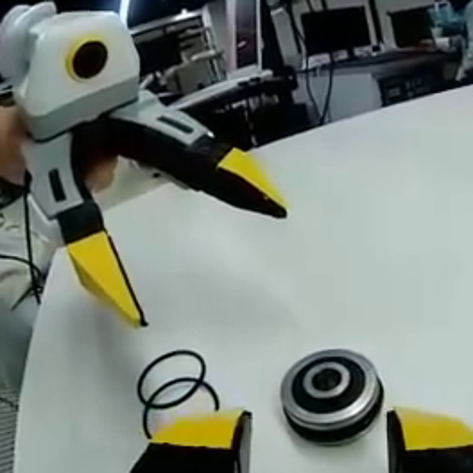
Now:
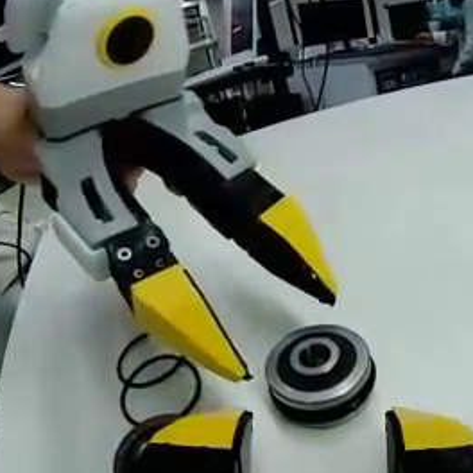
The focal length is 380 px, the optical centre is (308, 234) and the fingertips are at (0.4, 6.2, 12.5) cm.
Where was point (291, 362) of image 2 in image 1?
[304, 386]
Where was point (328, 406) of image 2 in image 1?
[339, 427]
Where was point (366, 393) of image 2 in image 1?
[374, 413]
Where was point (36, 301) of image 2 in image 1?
[52, 319]
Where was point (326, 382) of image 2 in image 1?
[338, 404]
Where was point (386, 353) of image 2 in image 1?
[386, 355]
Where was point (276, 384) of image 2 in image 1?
[291, 406]
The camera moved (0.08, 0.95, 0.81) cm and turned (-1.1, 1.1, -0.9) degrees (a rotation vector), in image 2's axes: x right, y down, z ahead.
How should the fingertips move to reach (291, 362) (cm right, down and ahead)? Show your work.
In image 1: (304, 386)
Lens distortion: too large to triangulate
Estimated depth ≈ 14.1 cm
Right of the camera ≈ -0.7 cm
Down from the camera ≈ 5.0 cm
Offset = (right, down, depth) − fingertips = (-0.7, 5.0, 14.1) − (0.4, 6.2, 12.5) = (-1.1, -1.2, 1.6) cm
Between the fingers? no
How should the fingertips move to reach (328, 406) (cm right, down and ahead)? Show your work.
In image 1: (339, 427)
Lens distortion: too large to triangulate
Estimated depth ≈ 12.6 cm
Right of the camera ≈ 0.7 cm
Down from the camera ≈ 6.2 cm
Offset = (right, down, depth) − fingertips = (0.7, 6.2, 12.6) − (0.4, 6.2, 12.5) = (0.3, 0.0, 0.1) cm
Between the fingers? yes
